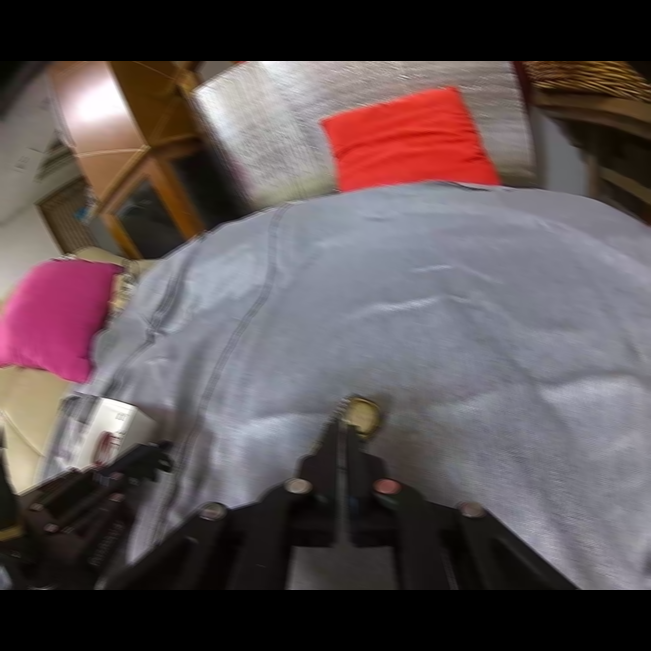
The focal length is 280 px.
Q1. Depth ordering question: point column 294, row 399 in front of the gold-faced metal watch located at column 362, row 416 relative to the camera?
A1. No

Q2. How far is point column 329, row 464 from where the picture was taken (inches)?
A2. 3.5 inches

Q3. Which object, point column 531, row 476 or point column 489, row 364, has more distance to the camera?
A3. Point column 489, row 364

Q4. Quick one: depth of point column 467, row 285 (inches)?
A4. 9.6 inches

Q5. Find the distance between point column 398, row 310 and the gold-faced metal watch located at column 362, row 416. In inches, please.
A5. 4.8 inches

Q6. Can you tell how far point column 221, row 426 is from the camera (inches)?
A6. 9.4 inches

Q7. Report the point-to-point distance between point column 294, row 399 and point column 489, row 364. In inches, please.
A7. 6.2 inches

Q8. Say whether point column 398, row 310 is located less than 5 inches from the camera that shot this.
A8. No

